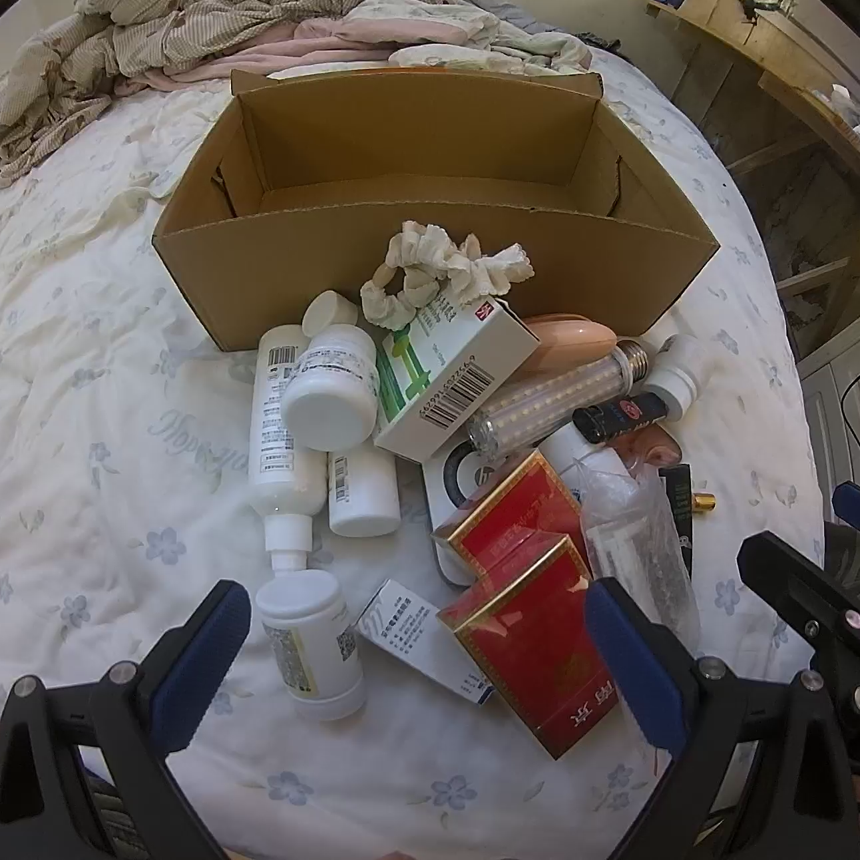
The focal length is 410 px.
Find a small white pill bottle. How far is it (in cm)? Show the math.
Pixel: (361, 492)
Edges: (328, 491), (397, 485)
Span in the image = √((397 − 328)² + (491 − 485)²) = 69 px
Actual span ≈ 3.1 cm
Depth = focal length × actual span ÷ span in the image = 410 × 3.1 ÷ 69 = 18.4 cm
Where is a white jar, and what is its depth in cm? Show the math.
Pixel: (332, 393)
Edges: (287, 385), (376, 389)
Span in the image = √((376 − 287)² + (389 − 385)²) = 89 px
Actual span ≈ 3.5 cm
Depth = focal length × actual span ÷ span in the image = 410 × 3.5 ÷ 89 = 16.1 cm
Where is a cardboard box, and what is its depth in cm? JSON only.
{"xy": [291, 200], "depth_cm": 26.1}
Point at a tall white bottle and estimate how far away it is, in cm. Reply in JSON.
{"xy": [287, 476], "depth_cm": 17.8}
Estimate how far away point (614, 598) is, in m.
0.091
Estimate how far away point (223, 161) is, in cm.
18.3
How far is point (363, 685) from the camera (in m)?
0.158
